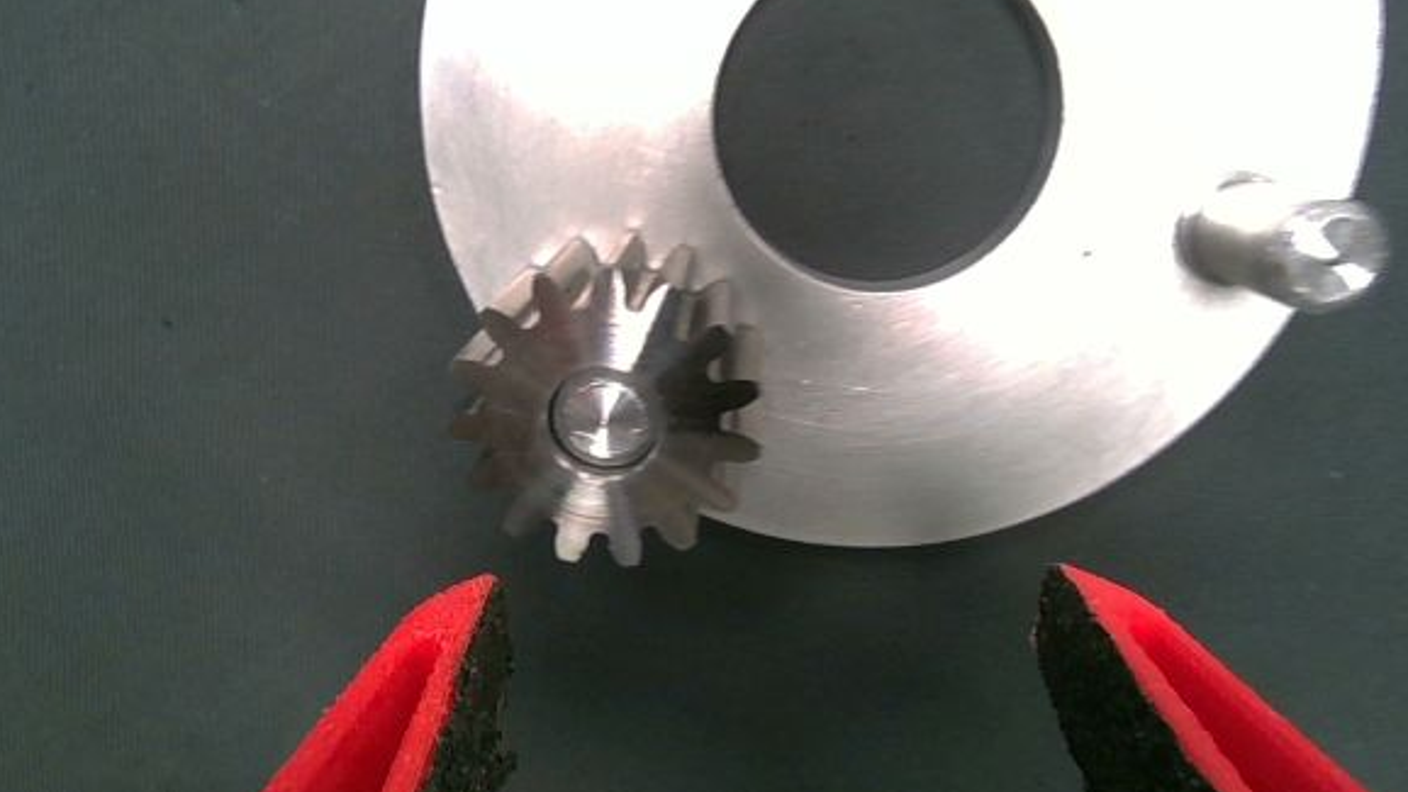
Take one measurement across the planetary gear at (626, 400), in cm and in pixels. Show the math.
True span ≈ 3.7 cm
Edges: (467, 407), (757, 396)
Span in pixels = √((757 - 467)² + (407 - 396)²) = 290 px
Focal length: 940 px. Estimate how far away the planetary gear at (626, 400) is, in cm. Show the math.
Depth = focal length × true span / span in pixels = 940 × 3.7 / 290 = 12.0 cm
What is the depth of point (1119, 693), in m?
0.078
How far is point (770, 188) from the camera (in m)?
0.140
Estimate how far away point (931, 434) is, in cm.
14.7
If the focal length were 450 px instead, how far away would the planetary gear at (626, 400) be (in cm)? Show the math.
Depth = focal length × true span / span in pixels = 450 × 3.7 / 290 = 5.7 cm
